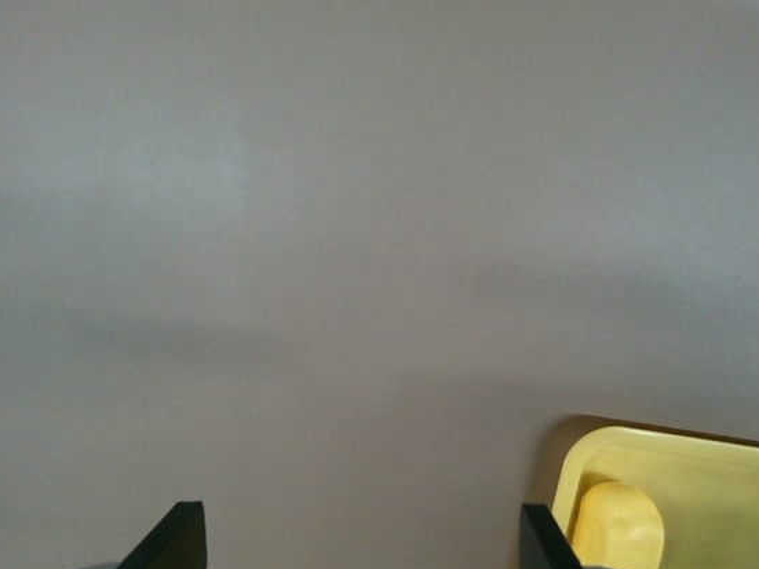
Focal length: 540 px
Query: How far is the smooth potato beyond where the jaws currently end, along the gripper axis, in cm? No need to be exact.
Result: About 21 cm.
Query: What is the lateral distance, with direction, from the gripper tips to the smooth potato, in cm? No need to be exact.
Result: It comes to 17 cm right.
